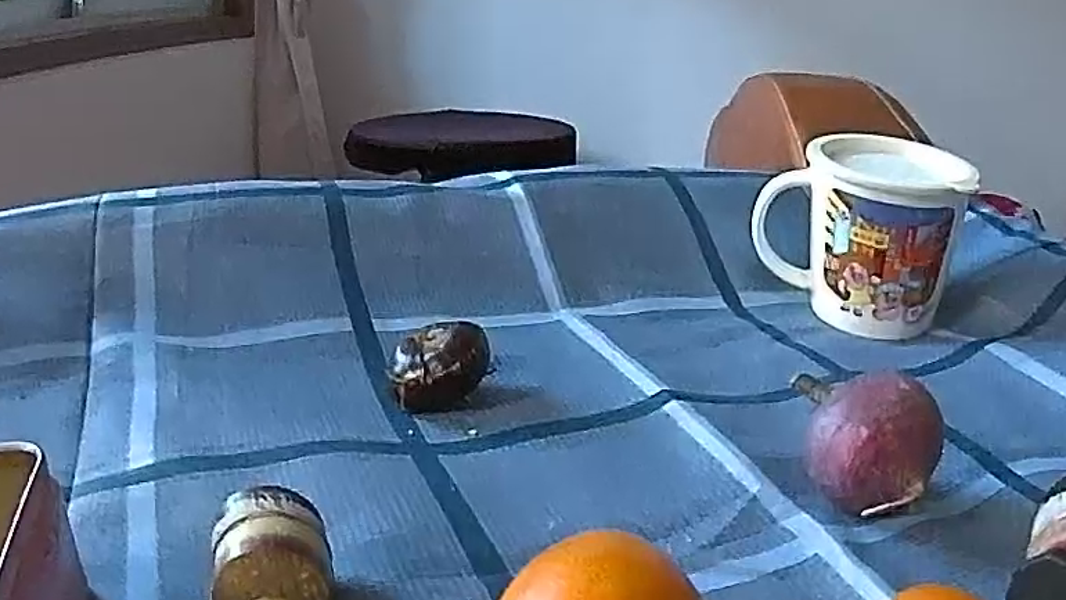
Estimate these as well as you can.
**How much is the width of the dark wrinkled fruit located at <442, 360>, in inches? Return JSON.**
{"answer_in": 1.6}

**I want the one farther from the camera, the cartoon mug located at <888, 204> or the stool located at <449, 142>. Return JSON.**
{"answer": "stool"}

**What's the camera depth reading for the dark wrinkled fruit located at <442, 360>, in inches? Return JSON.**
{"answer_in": 13.2}

